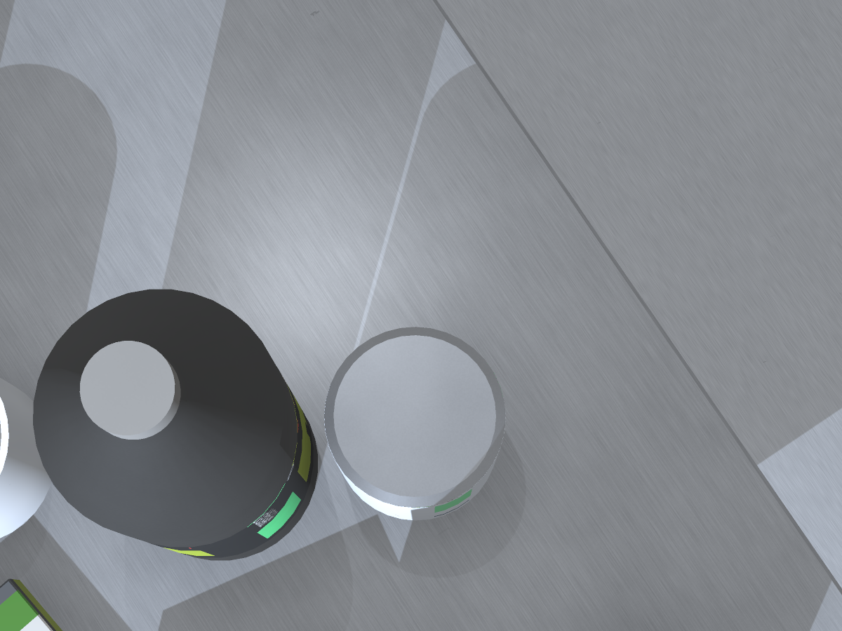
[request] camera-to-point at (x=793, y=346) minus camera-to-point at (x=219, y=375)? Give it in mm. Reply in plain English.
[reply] Around 1219 mm deeper.
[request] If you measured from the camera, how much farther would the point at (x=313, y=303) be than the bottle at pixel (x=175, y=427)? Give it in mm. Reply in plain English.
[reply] The gap is 295 mm.
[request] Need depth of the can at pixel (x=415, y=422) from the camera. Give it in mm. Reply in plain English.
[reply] It's about 888 mm away.
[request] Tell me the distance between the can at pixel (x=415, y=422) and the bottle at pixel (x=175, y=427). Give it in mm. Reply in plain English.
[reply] It's about 193 mm.
